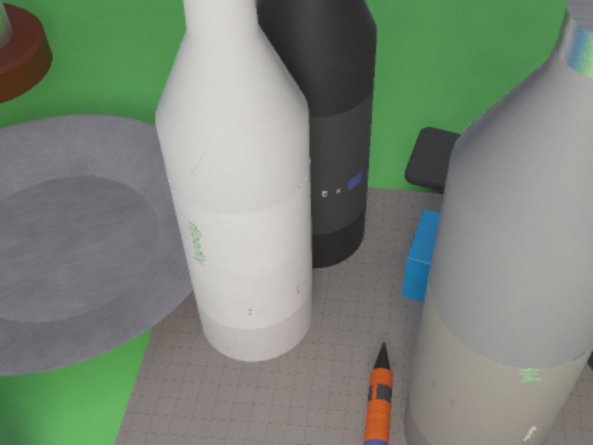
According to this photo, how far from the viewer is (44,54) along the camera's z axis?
684mm

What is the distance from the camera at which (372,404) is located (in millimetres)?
458

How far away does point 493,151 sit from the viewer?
0.853 ft

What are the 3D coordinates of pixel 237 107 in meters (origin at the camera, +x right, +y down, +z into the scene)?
(-0.026, -0.053, 0.342)

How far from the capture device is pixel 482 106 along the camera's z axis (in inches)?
25.94

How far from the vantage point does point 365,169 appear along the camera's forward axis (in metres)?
0.49

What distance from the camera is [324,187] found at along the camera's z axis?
47.6cm

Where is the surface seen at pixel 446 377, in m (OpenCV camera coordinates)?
(0.074, 0.076, 0.353)

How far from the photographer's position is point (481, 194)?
0.868ft

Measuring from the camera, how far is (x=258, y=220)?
0.39 meters
